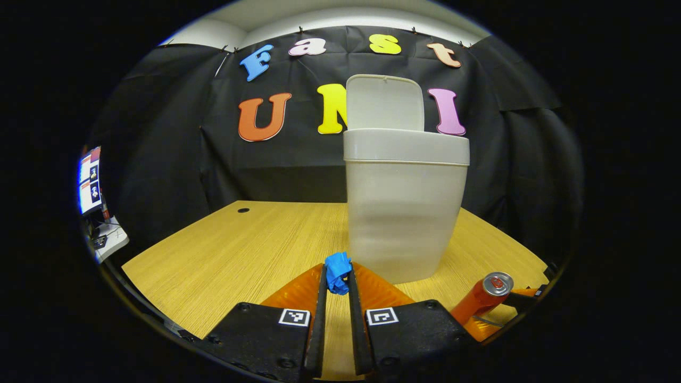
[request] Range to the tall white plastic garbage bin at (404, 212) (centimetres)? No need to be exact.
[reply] 19 cm
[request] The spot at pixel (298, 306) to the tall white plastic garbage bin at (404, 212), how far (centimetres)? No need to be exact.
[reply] 16 cm
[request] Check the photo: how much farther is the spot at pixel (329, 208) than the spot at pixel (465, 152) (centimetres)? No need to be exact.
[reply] 46 cm
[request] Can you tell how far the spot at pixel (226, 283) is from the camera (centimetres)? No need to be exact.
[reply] 22 cm
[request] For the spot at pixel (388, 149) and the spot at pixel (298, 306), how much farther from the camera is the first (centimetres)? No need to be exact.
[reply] 9 cm
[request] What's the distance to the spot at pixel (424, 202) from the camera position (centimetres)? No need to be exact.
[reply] 19 cm
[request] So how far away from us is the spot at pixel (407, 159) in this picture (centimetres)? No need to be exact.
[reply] 17 cm
